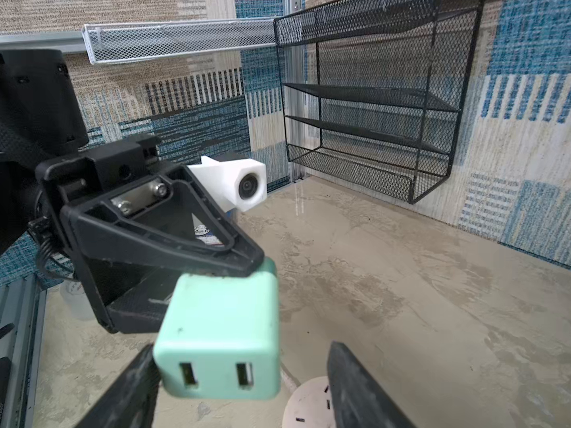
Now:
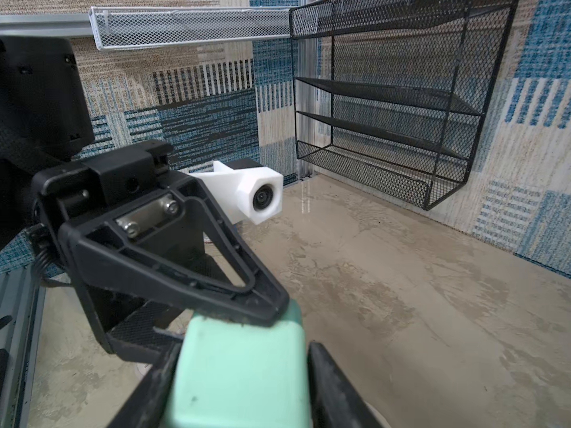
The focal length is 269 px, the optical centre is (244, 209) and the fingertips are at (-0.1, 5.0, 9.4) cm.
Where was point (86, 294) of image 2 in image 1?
[86, 270]
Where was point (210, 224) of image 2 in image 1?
[196, 202]
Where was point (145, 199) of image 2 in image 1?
[136, 183]
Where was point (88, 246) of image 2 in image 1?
[87, 220]
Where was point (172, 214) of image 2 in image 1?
[161, 196]
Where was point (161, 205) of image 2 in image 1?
[151, 188]
